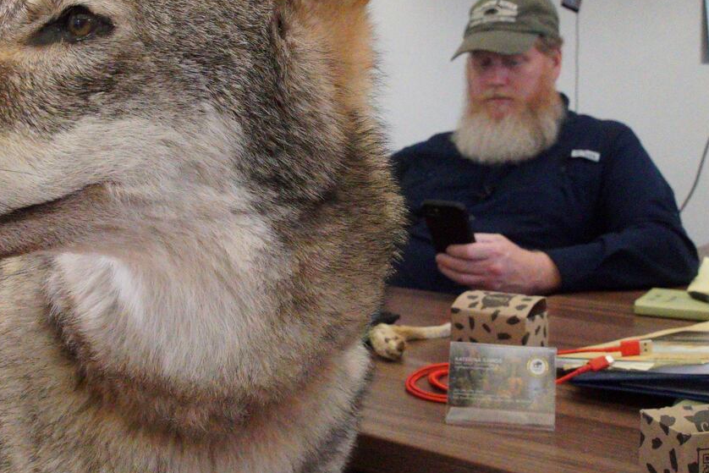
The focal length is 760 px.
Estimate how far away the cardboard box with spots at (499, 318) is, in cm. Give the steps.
Endpoints: (450, 314), (548, 321)
Physical size ≈ 14.2 cm
Size in pixels = sqrt((548 - 450)^2 + (321 - 314)^2) = 98 px
Depth = focal length * physical size / size in pixels = 760 * 14.2 / 98 = 110.1 cm
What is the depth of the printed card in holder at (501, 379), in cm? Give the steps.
Endpoints: (448, 385), (555, 385)
Physical size ≈ 13.6 cm
Size in pixels = 555 - 448 = 107 px
Depth = focal length * physical size / size in pixels = 760 * 13.6 / 107 = 96.6 cm
